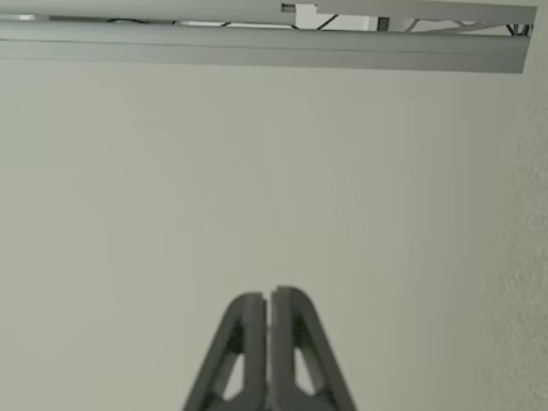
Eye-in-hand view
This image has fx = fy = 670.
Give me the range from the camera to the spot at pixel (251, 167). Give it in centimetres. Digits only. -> 71.5
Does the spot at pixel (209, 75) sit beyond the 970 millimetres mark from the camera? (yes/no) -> No.
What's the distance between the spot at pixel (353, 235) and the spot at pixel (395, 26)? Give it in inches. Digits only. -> 9.2
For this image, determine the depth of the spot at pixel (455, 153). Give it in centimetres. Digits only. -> 70.1
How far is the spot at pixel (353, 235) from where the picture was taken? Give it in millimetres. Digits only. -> 753
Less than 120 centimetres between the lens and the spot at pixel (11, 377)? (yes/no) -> Yes.
